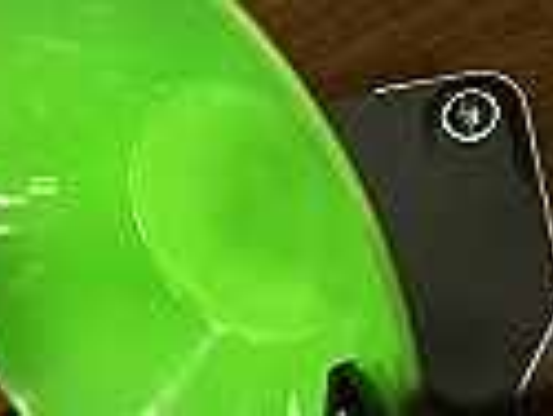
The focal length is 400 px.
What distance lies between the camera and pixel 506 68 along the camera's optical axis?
607 millimetres

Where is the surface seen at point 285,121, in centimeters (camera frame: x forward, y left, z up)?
(13.4, -0.3, 2.9)

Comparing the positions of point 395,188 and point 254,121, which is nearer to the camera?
point 254,121

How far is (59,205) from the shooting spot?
0.601 feet

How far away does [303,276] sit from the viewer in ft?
0.513

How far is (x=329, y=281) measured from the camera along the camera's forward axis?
146mm

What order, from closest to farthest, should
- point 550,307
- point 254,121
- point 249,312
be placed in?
1. point 254,121
2. point 249,312
3. point 550,307

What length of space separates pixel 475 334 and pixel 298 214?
0.363 meters

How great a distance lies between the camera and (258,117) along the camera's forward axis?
14.3 centimetres

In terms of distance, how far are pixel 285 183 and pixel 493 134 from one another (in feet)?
1.186

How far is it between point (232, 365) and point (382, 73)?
0.644 meters

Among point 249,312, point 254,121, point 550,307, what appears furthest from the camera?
point 550,307

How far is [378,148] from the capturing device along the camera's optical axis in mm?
467

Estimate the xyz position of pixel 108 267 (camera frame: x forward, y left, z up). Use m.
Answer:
(0.194, 0.078, -0.028)

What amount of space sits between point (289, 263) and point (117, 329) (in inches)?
3.51

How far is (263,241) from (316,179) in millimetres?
42

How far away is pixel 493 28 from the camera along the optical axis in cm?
60.7

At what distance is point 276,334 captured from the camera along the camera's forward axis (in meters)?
0.171

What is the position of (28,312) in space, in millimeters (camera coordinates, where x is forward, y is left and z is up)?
(180, 105, -45)

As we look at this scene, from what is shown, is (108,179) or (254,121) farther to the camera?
(108,179)

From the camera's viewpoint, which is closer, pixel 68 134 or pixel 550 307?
pixel 68 134

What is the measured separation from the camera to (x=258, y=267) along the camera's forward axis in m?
0.170

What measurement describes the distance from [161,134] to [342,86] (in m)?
0.633
